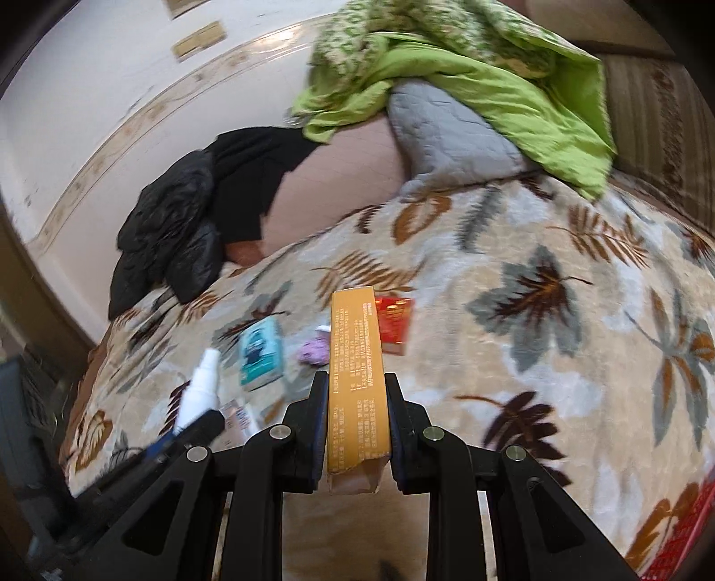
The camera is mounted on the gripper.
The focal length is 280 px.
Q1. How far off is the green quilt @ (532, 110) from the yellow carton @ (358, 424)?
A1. Around 62.3 cm.

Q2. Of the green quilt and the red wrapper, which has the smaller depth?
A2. The red wrapper.

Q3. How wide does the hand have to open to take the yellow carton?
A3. About 2.2 cm.

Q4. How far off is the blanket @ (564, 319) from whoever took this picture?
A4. Estimated at 19.8 cm.

